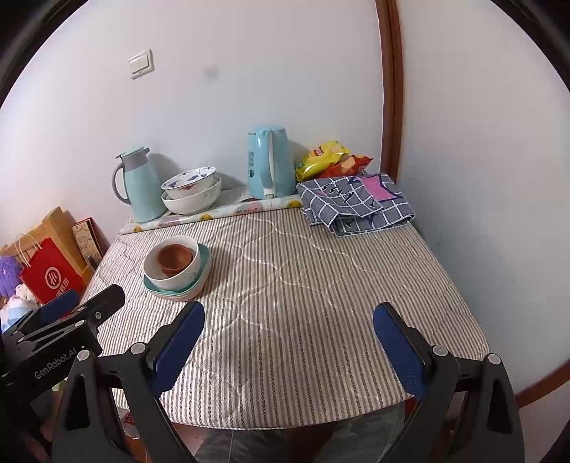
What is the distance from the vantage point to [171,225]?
0.584m

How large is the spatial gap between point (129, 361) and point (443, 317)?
1.413ft

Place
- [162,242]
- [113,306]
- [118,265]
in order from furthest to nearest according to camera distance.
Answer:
[118,265]
[162,242]
[113,306]

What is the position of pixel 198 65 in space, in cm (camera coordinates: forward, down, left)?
(46.8, -54.8, 28.3)

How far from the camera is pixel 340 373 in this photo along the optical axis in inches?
10.62

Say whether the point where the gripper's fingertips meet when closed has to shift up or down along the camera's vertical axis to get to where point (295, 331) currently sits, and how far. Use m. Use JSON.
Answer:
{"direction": "down", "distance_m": 0.105}

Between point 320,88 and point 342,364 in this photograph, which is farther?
point 320,88

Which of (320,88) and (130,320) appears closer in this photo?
(130,320)

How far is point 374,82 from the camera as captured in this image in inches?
22.07

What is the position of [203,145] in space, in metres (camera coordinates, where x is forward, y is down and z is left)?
(0.638, -0.325, 0.286)

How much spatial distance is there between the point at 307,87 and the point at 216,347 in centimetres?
72.8

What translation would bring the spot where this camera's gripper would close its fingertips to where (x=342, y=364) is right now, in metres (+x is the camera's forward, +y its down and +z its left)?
(0.150, 0.142, -0.076)

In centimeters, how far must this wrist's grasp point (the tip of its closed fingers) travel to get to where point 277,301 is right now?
25.6

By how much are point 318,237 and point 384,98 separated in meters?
0.561

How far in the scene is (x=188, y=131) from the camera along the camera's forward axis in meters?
0.599

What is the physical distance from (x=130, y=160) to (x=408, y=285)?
0.796 m

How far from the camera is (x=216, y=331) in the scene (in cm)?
33.4

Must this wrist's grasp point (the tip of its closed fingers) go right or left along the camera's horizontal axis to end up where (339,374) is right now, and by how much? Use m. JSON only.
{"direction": "right", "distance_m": 0.070}

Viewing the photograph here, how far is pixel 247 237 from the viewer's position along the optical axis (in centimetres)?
51.8

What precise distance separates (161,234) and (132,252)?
0.343 ft

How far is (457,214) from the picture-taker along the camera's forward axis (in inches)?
17.60

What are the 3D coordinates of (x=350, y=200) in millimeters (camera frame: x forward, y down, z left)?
(535, -107, -153)

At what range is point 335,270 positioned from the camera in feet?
1.386

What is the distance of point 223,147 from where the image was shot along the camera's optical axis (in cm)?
65.5

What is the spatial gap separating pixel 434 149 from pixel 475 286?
38.7 cm

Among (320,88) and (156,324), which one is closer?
(156,324)

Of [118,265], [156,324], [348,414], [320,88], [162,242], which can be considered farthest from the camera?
[320,88]
